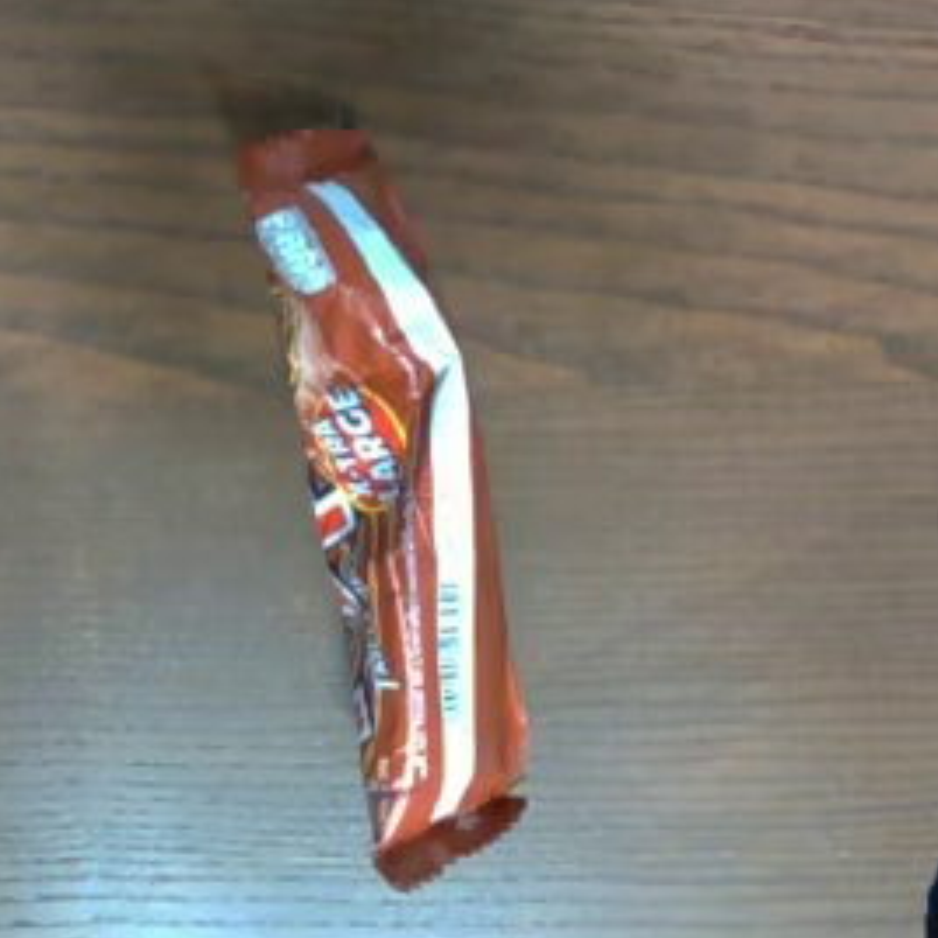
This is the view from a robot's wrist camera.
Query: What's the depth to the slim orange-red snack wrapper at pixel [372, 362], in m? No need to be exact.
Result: 0.26 m.
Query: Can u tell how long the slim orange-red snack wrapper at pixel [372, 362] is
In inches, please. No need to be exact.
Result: around 7 in
